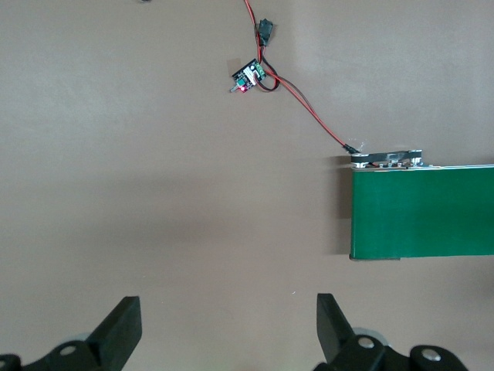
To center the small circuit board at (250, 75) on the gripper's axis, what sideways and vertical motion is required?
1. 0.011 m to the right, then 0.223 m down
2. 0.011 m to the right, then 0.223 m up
2
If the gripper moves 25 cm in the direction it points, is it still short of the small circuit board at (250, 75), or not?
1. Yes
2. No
1
